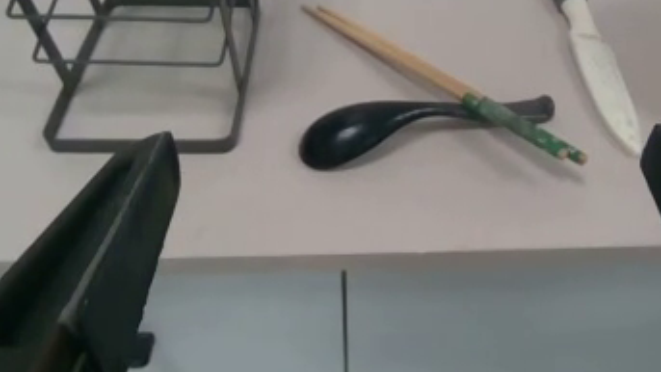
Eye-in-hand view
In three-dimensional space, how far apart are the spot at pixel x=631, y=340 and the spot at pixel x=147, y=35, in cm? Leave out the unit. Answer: 42.7
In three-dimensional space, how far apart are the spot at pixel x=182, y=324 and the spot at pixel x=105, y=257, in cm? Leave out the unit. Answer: 35.3
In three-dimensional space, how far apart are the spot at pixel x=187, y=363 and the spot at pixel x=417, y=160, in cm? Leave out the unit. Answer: 24.3
